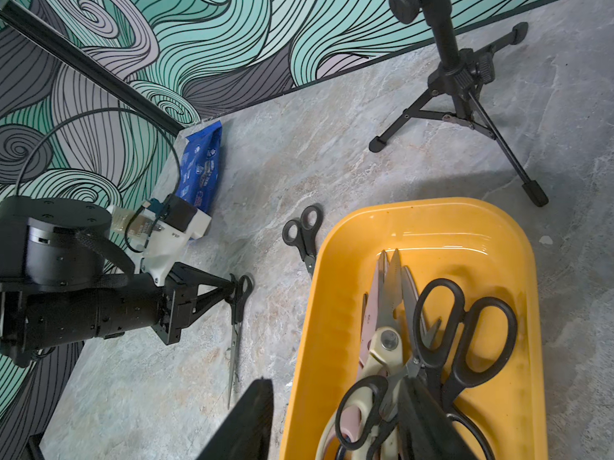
Q: At what distance from the camera does the spot at pixel (197, 392) appear? Reply in plain English.
A: It's about 38.2 cm away.
Q: At what distance from the camera does the spot at pixel (4, 194) appear? Reply in plain English.
A: It's about 60.4 cm away.
Q: At what distance from the camera does the spot at pixel (362, 38) appear? Reply in plain English.
A: It's about 40.2 cm away.
Q: At what distance from the camera does the spot at pixel (548, 140) appear? Reply in plain English.
A: It's about 22.7 cm away.
